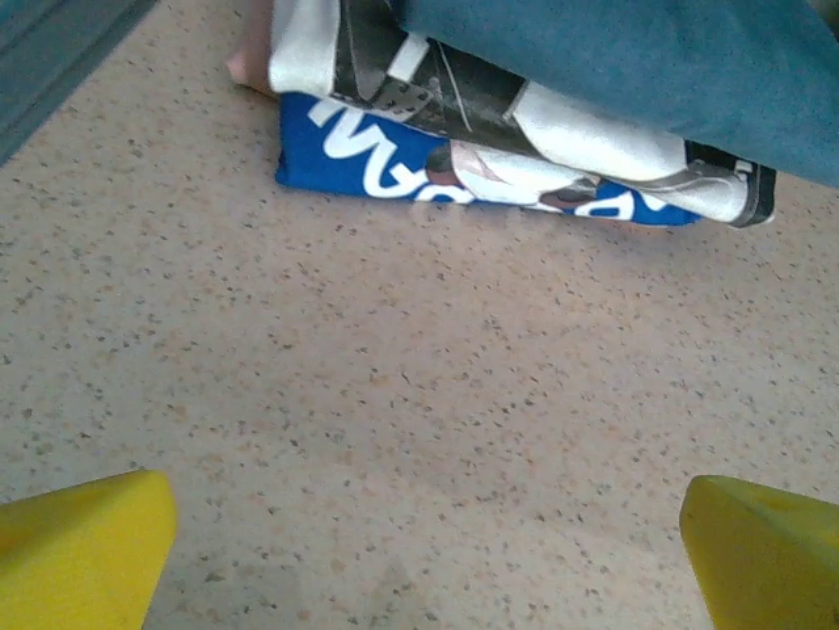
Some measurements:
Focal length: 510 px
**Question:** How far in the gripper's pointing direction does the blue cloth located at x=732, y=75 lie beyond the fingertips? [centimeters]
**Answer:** 13.0 centimeters

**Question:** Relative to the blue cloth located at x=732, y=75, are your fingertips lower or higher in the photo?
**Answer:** Lower

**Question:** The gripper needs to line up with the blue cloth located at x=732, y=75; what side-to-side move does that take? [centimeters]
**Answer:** Right: 10.6 centimeters

